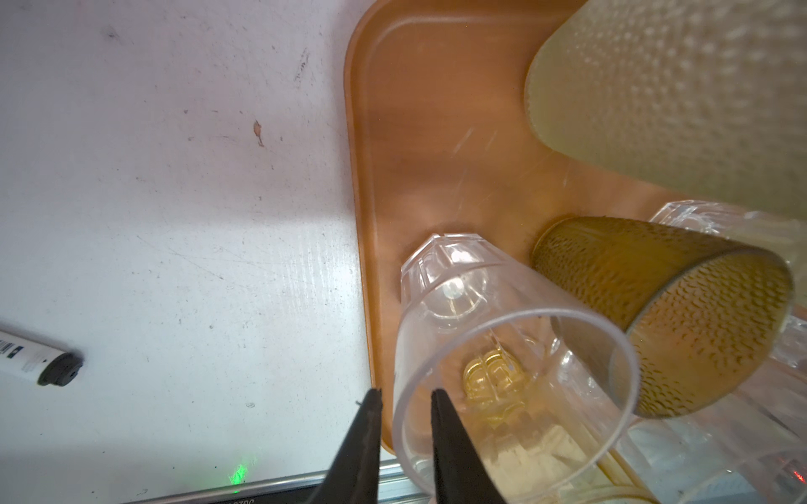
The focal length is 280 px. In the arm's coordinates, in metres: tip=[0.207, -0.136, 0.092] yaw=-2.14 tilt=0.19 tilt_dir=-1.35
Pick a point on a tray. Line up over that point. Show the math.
Tray: pixel (436, 130)
Spot straight below the gripper: (384, 291)
Offset right in the picture: about 0.028 m
Offset up in the picture: about 0.084 m
Picture right, in the arm's axes = (cos(yaw), sin(yaw)) = (cos(-2.14), sin(-2.14)) = (-0.539, -0.842)
Picture up, in the arm's axes = (-sin(yaw), cos(yaw)) = (0.842, -0.539)
Move = offset right * picture right + offset up * picture up = 0.028 * (-0.539, -0.842) + 0.084 * (0.842, -0.539) = (0.056, -0.069) m
New position = tip + move = (0.207, -0.136) + (0.056, -0.069) = (0.263, -0.205) m
Length of the move = sqrt(0.056^2 + (-0.069)^2) = 0.089 m
Lined up to begin with (within 0.02 m)? 0.089 >= 0.02, so no
